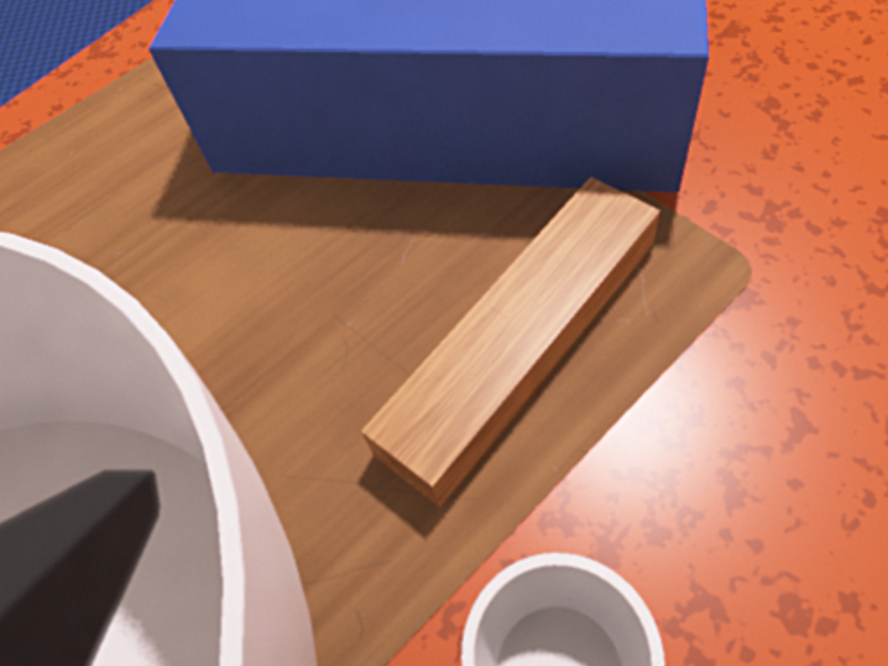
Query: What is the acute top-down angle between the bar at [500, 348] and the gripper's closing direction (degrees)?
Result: 51
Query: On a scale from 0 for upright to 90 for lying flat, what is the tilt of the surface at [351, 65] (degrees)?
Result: 0
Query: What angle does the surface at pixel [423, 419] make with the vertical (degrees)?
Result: 90
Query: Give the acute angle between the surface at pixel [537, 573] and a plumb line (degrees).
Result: 6
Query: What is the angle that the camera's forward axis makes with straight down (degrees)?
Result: 32
